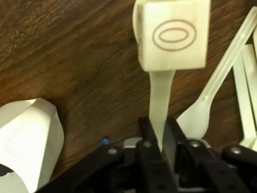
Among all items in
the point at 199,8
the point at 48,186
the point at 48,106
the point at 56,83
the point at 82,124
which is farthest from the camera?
the point at 82,124

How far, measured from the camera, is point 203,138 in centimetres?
27.3

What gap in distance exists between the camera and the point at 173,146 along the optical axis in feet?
0.471

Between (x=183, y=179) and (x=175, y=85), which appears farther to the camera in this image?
(x=175, y=85)

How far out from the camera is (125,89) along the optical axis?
9.78 inches

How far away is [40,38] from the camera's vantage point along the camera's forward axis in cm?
22.5

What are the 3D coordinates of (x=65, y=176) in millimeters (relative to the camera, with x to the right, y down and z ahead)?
(-26, 33, 100)

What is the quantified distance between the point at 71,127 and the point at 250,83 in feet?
0.606

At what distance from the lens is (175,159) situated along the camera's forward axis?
14.1 centimetres

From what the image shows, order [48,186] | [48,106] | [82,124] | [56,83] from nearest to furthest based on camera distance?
[48,186] < [48,106] < [56,83] < [82,124]

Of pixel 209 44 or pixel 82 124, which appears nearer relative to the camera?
pixel 209 44

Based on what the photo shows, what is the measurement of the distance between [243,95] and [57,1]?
0.192m

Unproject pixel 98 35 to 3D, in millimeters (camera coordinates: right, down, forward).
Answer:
(-27, -55, 225)

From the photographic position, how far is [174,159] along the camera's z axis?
0.464 feet

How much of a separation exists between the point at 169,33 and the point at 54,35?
0.134 meters

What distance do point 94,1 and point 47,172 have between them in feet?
0.493

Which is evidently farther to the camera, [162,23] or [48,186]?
[162,23]

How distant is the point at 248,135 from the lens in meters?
0.261

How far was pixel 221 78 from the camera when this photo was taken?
238 millimetres

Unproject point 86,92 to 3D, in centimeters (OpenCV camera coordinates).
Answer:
(-4.3, -0.4, 24.9)

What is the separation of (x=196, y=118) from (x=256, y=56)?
0.079m

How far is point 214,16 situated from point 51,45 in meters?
0.147

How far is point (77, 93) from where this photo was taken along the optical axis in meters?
0.250
